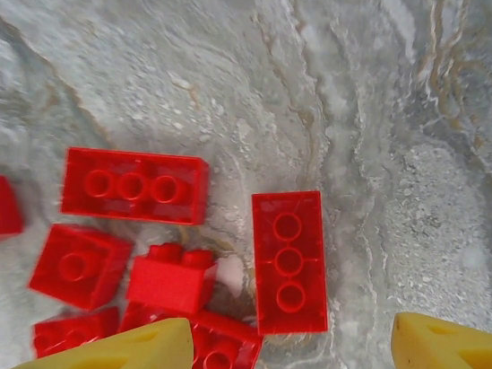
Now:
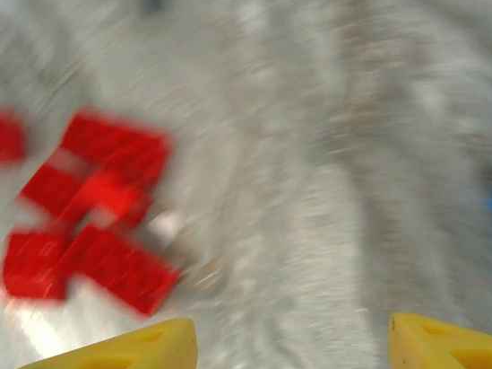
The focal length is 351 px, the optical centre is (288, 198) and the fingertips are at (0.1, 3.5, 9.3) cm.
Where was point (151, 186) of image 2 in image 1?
[196, 230]
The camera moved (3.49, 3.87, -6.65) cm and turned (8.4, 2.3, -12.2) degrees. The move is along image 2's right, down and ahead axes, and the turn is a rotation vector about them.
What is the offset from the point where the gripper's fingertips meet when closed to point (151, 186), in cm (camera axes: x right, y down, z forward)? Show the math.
Same point in image 1: (196, 230)
Lens distortion: small
Corrected for the turn = (196, 230) rotated by (-8.4, -2.3, 12.2) degrees = (168, 261)
Parallax in y = 261 - 186 = 75 px
Pixels from centre = 261 - 198 = 63 px
Depth = (focal length × move down - pixels from centre × move ahead) / parallax = (351 × 3.87 - 63 × (-6.65)) / 75 = (1358.37 - (-418.95)) / 75 = 1777.32 / 75 = 23.7 cm
Right of the camera = (x - centre x) × depth / focal length = (151 - 288) × 23.7 / 351 = -9.3 cm
Down from the camera = (y - centre y) × depth / focal length = (186 - 198) × 23.7 / 351 = -0.8 cm
From the fingertips = (right, down, depth) - fingertips = (-9.3, -0.8, 23.7) - (0.1, 3.5, 9.3) = (-9.4, -4.3, 14.4) cm
Between the fingers? no
